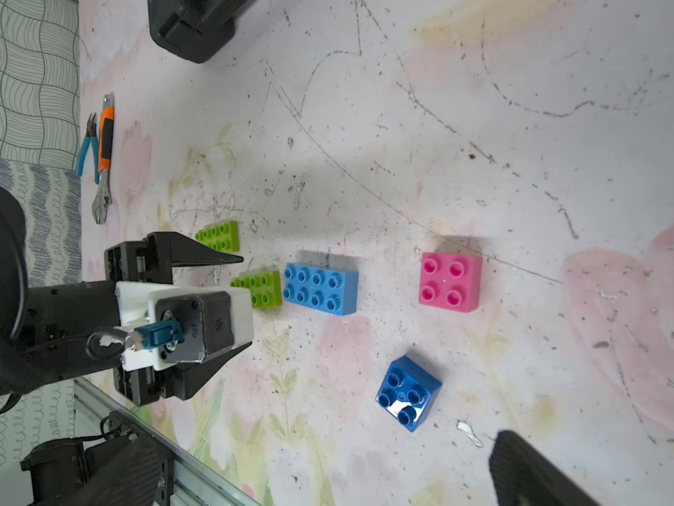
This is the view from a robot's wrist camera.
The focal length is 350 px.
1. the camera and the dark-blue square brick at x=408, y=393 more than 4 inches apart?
Yes.
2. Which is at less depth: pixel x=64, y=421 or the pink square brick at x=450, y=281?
The pink square brick at x=450, y=281 is in front.
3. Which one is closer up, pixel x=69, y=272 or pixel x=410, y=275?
Pixel x=410, y=275, by the look of it.
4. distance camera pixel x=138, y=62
I'd say 20.3 inches.
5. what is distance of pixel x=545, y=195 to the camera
Close to 8.1 inches.
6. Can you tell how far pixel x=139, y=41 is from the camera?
That's 20.1 inches.
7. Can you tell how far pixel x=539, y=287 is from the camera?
I'd say 8.2 inches.
